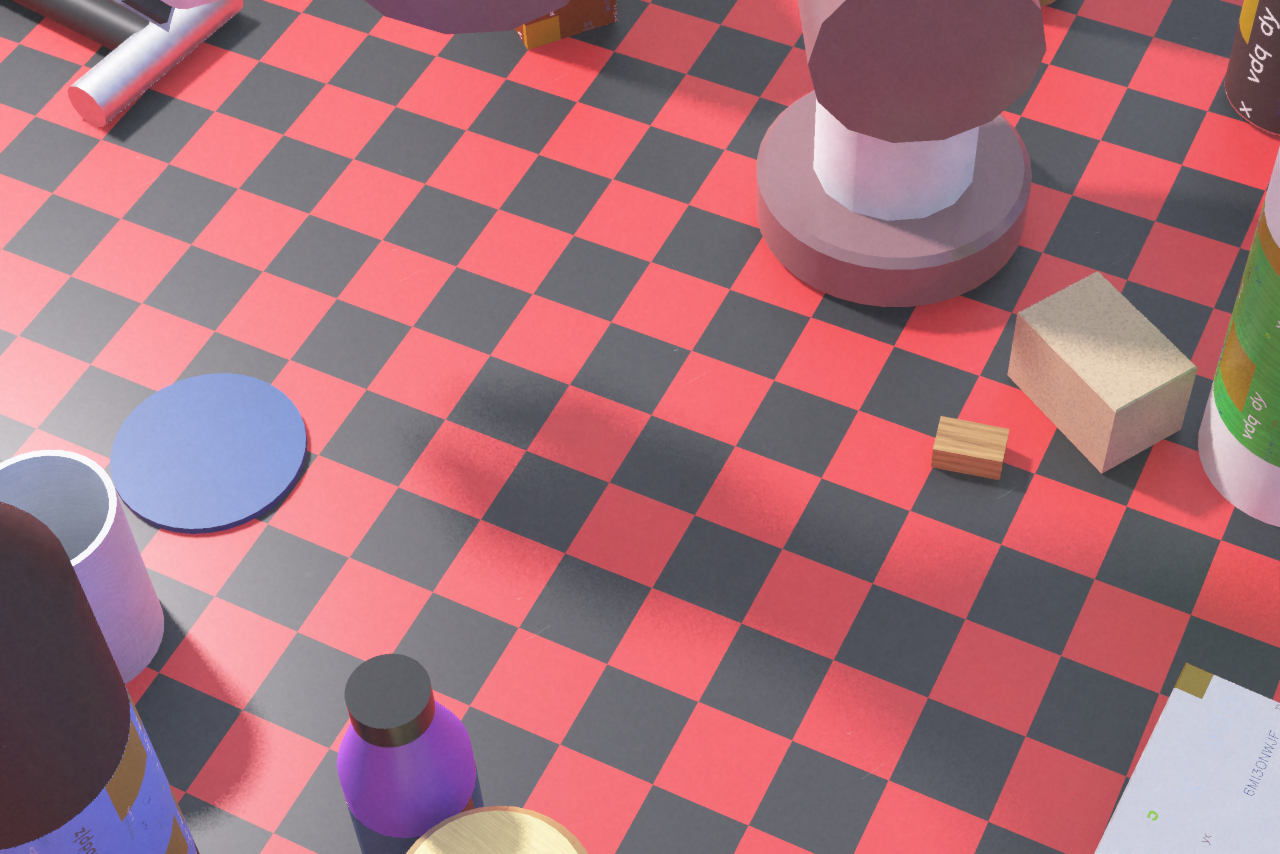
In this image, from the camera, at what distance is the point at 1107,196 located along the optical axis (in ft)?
3.502

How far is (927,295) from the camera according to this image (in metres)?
1.017

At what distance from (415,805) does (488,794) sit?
128 millimetres

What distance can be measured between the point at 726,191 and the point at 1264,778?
41.7 centimetres

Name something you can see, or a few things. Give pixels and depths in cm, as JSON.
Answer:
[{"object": "block", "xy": [969, 448], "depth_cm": 95.5}, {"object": "coaster", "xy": [208, 453], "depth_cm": 98.1}]

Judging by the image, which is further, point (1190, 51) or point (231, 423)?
point (1190, 51)

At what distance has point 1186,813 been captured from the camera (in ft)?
2.655

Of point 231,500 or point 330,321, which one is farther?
point 330,321

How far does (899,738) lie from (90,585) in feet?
1.113

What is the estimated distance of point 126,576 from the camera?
0.873 m

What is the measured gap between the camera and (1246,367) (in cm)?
89.0

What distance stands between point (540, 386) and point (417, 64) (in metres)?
0.240

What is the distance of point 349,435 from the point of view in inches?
38.97

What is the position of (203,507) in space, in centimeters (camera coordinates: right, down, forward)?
(-20.0, 3.7, 96.2)

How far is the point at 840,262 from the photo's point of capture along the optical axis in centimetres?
100.6

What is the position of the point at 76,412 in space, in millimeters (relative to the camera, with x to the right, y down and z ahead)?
(-269, -7, 1004)

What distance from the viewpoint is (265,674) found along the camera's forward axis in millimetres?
910

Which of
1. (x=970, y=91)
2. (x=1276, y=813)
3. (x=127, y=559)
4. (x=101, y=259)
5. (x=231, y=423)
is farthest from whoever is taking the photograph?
(x=101, y=259)
